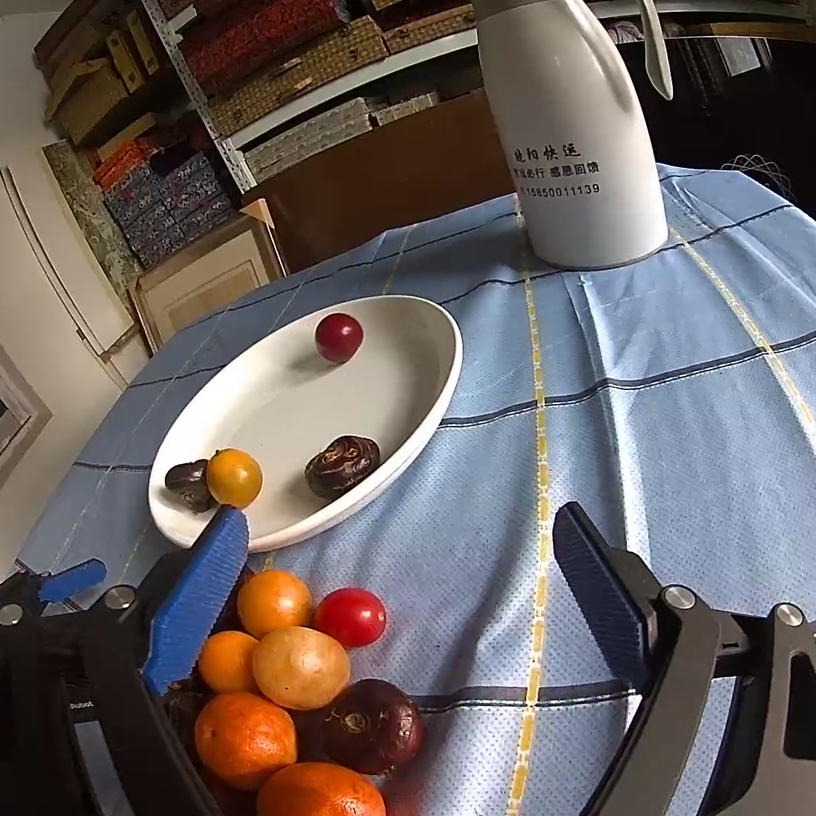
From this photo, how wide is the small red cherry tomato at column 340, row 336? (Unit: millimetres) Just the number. 39
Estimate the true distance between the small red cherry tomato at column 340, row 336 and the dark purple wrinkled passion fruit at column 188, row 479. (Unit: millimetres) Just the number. 164
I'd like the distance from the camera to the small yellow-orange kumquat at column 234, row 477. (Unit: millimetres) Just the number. 252
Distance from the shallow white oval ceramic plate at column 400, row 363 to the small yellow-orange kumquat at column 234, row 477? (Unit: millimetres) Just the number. 150
